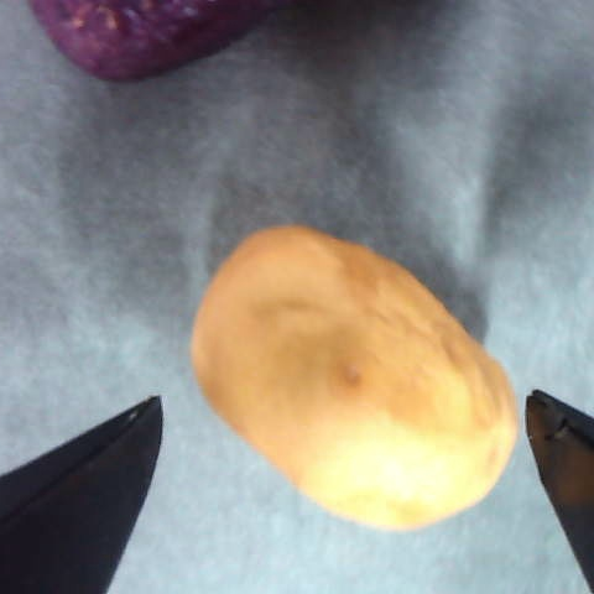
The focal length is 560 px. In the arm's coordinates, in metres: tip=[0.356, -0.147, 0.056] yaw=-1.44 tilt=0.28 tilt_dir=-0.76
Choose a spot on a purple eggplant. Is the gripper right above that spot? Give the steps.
Purple eggplant: at (140, 30)
Where the gripper would land: (345, 411)
Gap right in the image ≈ -0.042 m
Gap up in the image ≈ 0.084 m
Image right, in the arm's axes = (cos(yaw), sin(yaw)) = (cos(-1.44), sin(-1.44)) = (0.130, -0.991)
Image up, in the arm's axes = (-sin(yaw), cos(yaw)) = (0.991, 0.130)
Move = gap right · image right + gap up · image up = -0.042 · (0.130, -0.991) + 0.084 · (0.991, 0.130) = (0.078, 0.053) m
Goal = tip + move = (0.356, -0.147) + (0.078, 0.053) = (0.434, -0.094) m
Length of the move = √(0.078² + 0.053²) = 0.094 m
Lined up (within 0.02 m)? 0.094 ≥ 0.02, so no
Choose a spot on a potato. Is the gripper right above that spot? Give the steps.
Potato: at (355, 378)
Where the gripper would land: (345, 411)
Gap right in the image ≈ -0.001 m
Gap up in the image ≈ 0.011 m
Image right, in the arm's axes = (cos(yaw), sin(yaw)) = (cos(-1.44), sin(-1.44)) = (0.130, -0.991)
Image up, in the arm's axes = (-sin(yaw), cos(yaw)) = (0.991, 0.130)
Move = gap right · image right + gap up · image up = -0.001 · (0.130, -0.991) + 0.011 · (0.991, 0.130) = (0.011, 0.002) m
Goal = tip + move = (0.356, -0.147) + (0.011, 0.002) = (0.367, -0.145) m
Length of the move = √(0.011² + 0.002²) = 0.011 m
Lined up (within 0.02 m)? 0.011 < 0.02, so yes
